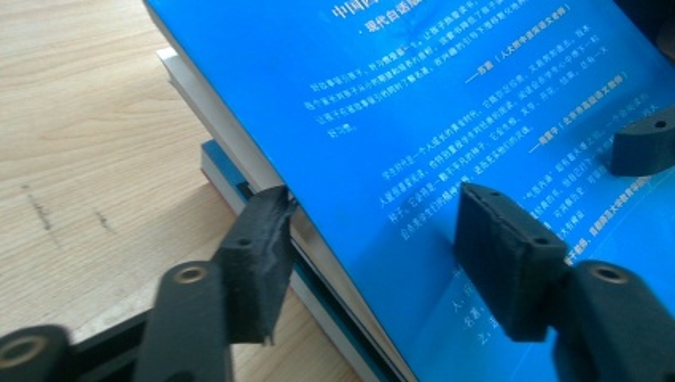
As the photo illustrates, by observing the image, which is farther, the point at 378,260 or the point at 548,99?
the point at 548,99

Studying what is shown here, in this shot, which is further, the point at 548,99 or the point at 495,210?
the point at 548,99

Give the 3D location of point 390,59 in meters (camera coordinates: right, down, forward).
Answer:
(0.022, -0.055, 0.145)

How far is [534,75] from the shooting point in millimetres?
167

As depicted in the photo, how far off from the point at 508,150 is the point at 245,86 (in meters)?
0.113

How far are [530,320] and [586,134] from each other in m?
0.134

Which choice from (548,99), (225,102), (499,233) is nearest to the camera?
(499,233)

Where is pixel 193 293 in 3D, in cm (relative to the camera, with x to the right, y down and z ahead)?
(-2.6, 1.9, 6.2)

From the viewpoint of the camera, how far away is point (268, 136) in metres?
0.119

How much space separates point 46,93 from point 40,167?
5.4 centimetres

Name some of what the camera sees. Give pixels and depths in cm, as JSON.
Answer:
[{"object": "cover", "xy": [444, 104], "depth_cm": 14.7}]

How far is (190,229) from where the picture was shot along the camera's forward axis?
0.626 feet

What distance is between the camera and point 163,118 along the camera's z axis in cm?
22.2

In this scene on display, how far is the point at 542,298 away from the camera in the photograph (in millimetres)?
70

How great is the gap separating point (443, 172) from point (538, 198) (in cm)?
4.7

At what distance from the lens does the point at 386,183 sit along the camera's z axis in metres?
0.128

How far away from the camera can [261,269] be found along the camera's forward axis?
0.072m

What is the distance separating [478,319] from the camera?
122 millimetres
